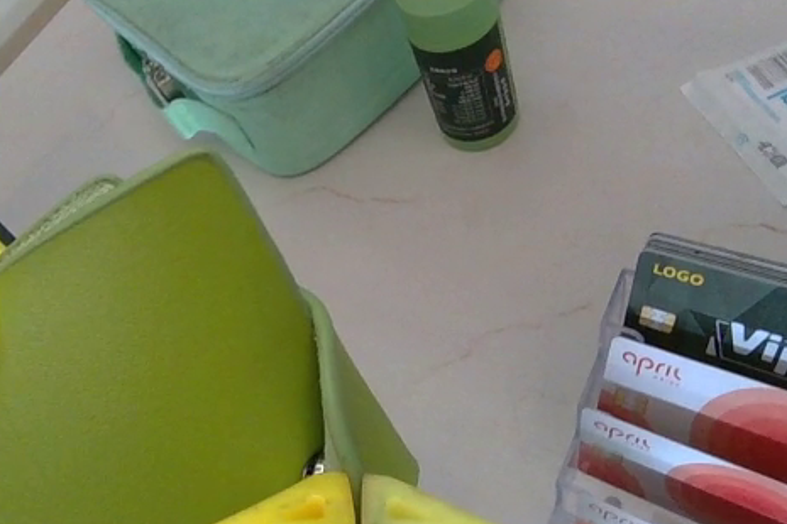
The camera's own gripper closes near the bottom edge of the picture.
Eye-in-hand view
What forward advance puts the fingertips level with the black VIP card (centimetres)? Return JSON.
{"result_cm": 11.2}

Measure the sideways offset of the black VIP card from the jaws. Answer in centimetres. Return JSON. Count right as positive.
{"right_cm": 12.5}

